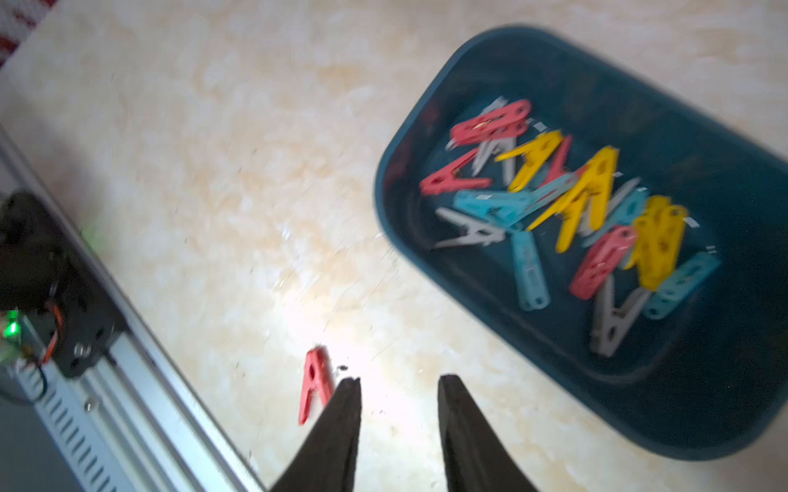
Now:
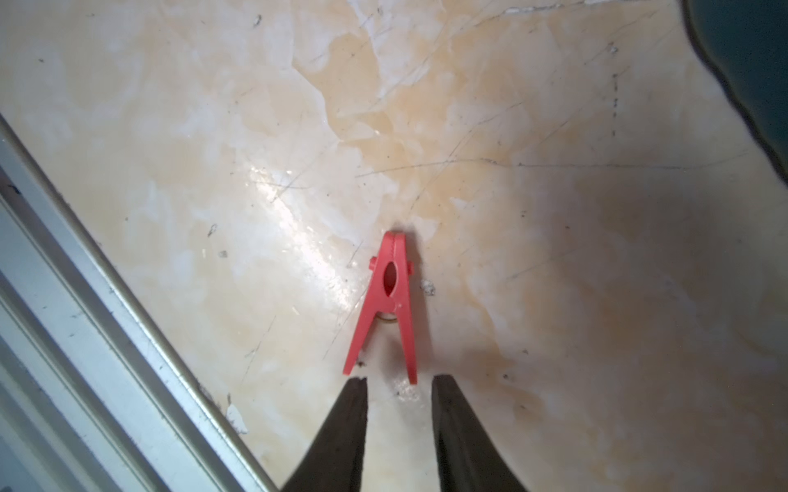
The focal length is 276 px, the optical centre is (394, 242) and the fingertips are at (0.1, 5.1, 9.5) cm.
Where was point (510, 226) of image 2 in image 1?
[366, 334]
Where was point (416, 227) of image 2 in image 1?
[324, 343]
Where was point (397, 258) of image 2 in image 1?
[314, 361]
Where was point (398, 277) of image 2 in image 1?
[314, 370]
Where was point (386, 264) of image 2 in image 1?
[309, 366]
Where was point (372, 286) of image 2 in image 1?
[305, 377]
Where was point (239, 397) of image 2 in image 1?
[255, 451]
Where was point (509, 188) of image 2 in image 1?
[362, 317]
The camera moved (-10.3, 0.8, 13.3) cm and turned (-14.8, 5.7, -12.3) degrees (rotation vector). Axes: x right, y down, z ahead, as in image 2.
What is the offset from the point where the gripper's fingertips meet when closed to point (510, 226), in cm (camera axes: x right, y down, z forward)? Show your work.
In image 1: (366, 334)
Lens distortion: small
Corrected for the turn = (366, 334) rotated by (14.8, -5.7, 12.3) degrees = (329, 250)
Shift in x = 329 − 510 = -181 px
Pixels from centre = 329 − 394 = -65 px
Depth = (focal length × move right − pixels from centre × move ahead) ÷ shift = (276 × (-10.3) − (-65) × 13.3) ÷ (-181) = (-2842.8 − (-864.5)) ÷ (-181) = -1978.3 ÷ (-181) = 10.9 cm
Right of the camera = (x − centre x) × depth ÷ focal length = (510 − 394) × 10.9 ÷ 276 = 4.6 cm
Down from the camera = (y − centre y) × depth ÷ focal length = (226 − 242) × 10.9 ÷ 276 = -0.6 cm
Offset = (right, down, depth) − fingertips = (4.6, -0.6, 10.9) − (0.1, 5.1, 9.5) = (4.5, -5.7, 1.4) cm
Would closing now pinch that exact spot? no
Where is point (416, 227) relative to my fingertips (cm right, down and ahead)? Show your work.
In image 1: (324, 343)
Lens distortion: small
Corrected for the turn = (324, 343) rotated by (14.8, -5.7, 12.3) degrees = (286, 251)
Shift in x = 286 − 416 = -130 px
Pixels from centre = 286 − 394 = -108 px
Depth = (focal length × move right − pixels from centre × move ahead) ÷ shift = (276 × (-10.3) − (-108) × 13.3) ÷ (-130) = (-2842.8 − (-1436.4)) ÷ (-130) = -1406.4 ÷ (-130) = 10.8 cm
Right of the camera = (x − centre x) × depth ÷ focal length = (416 − 394) × 10.8 ÷ 276 = 0.9 cm
Down from the camera = (y − centre y) × depth ÷ focal length = (227 − 242) × 10.8 ÷ 276 = -0.6 cm
Offset = (right, down, depth) − fingertips = (0.9, -0.6, 10.8) − (0.1, 5.1, 9.5) = (0.8, -5.7, 1.3) cm
Would closing now pinch that exact spot? no
